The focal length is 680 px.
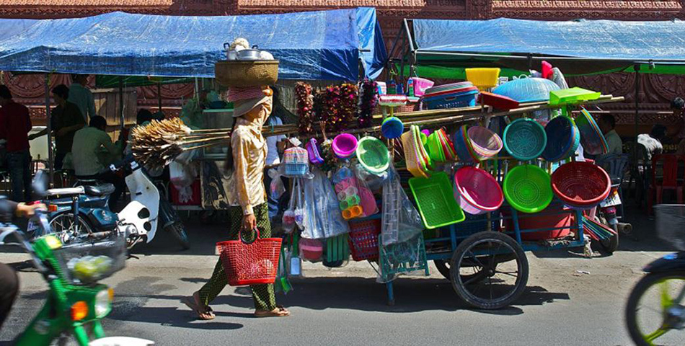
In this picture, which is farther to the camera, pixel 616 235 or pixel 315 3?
pixel 315 3

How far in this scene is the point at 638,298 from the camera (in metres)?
4.37

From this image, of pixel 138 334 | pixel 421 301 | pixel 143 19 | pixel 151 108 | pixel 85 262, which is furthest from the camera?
pixel 151 108

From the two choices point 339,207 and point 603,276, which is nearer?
point 339,207

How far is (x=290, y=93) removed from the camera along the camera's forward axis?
10.5 m

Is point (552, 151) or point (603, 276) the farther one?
point (603, 276)

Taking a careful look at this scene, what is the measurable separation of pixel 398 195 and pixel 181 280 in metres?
2.69

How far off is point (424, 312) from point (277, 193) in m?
1.70

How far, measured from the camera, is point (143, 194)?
8.24 m

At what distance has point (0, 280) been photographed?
3744 mm

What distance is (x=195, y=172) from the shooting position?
8.55 meters

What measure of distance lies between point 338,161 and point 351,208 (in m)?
0.44

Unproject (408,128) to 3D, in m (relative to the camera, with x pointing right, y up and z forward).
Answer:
(0.58, 0.39, 6.04)

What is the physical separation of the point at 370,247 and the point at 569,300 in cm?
194

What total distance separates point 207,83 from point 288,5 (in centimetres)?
501

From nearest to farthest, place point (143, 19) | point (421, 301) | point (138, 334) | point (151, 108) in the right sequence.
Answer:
point (138, 334)
point (421, 301)
point (143, 19)
point (151, 108)

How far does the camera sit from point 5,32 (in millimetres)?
9508

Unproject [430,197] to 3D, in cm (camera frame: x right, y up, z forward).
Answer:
(76, -21, 589)

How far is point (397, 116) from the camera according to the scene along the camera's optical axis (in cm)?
604

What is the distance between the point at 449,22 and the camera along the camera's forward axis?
10141 mm

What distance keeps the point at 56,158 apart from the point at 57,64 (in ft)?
7.77

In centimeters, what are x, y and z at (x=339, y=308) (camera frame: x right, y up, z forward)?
(-3, -119, 596)

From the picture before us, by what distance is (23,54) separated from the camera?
8.46 metres
